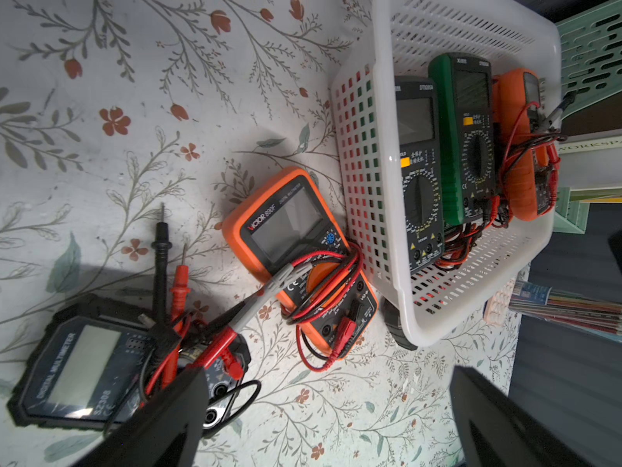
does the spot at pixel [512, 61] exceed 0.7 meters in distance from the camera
No
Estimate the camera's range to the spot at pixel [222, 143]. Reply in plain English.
It's roughly 0.212 meters from the lens.
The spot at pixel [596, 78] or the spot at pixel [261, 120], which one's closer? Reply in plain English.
It's the spot at pixel [261, 120].
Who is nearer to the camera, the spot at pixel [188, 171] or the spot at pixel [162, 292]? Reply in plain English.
The spot at pixel [162, 292] is nearer the lens.
